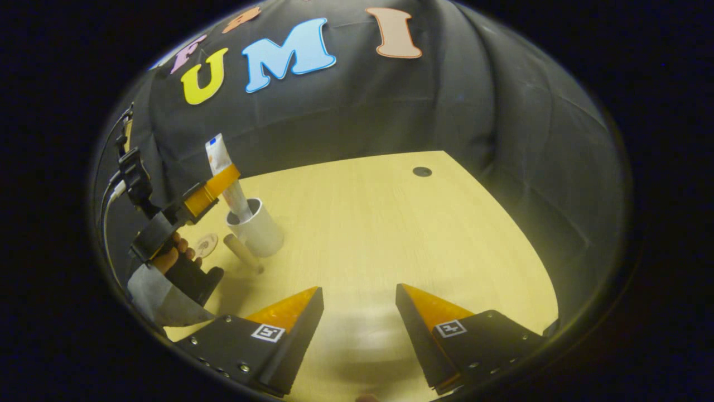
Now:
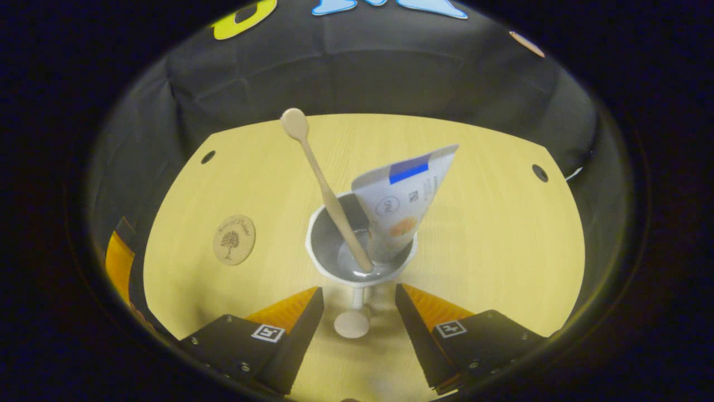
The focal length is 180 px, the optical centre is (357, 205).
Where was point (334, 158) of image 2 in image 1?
[262, 198]
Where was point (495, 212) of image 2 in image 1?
[355, 207]
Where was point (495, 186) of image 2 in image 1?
[361, 192]
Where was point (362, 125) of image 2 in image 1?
[282, 177]
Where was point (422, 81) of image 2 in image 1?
[316, 137]
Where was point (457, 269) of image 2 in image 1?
[317, 242]
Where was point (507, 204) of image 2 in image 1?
[370, 200]
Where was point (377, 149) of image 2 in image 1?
[286, 190]
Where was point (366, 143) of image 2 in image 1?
[281, 187]
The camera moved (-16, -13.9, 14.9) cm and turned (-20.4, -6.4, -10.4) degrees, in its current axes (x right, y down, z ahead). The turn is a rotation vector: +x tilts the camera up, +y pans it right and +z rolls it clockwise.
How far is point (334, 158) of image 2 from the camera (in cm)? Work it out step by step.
Same point in image 1: (262, 198)
Lens distortion: too large to triangulate
Depth ≈ 29.9 cm
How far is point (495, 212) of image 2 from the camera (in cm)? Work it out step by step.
Same point in image 1: (355, 207)
Lens distortion: too large to triangulate
Depth ≈ 21.6 cm
